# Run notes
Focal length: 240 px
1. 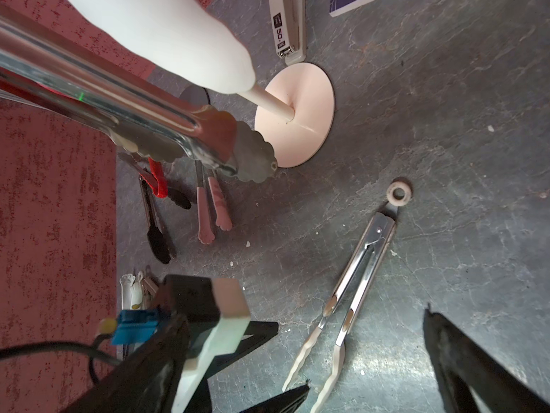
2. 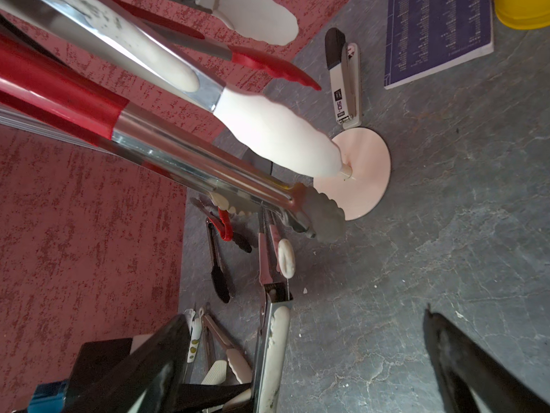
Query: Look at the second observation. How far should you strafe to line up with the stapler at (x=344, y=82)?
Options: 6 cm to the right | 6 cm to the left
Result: 6 cm to the right
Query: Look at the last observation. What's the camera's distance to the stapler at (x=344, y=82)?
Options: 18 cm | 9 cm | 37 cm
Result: 37 cm
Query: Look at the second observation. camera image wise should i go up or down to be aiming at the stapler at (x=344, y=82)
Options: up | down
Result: up
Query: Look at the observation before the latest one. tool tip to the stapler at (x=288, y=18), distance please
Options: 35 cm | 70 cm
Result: 35 cm
